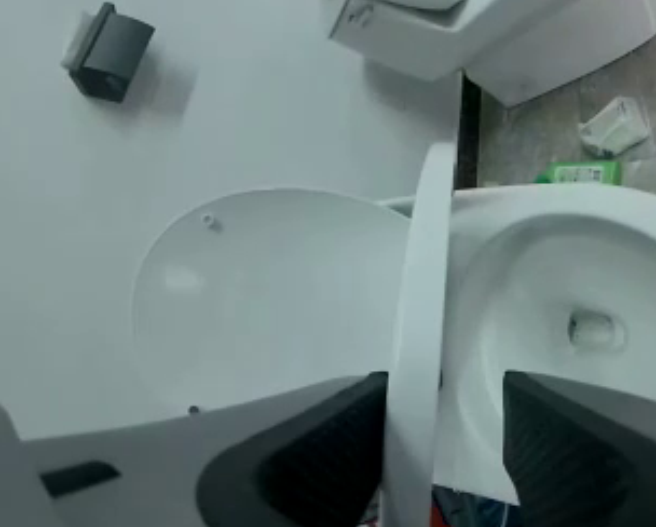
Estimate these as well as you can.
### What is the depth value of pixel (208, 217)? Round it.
0.46 meters.

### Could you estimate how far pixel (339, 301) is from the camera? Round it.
0.48 meters.

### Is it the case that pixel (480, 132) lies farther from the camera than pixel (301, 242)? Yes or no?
Yes.

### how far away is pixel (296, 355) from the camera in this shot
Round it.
0.48 meters.

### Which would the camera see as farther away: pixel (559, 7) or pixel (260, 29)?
Pixel (260, 29).

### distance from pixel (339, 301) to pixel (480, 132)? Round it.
0.87 meters.

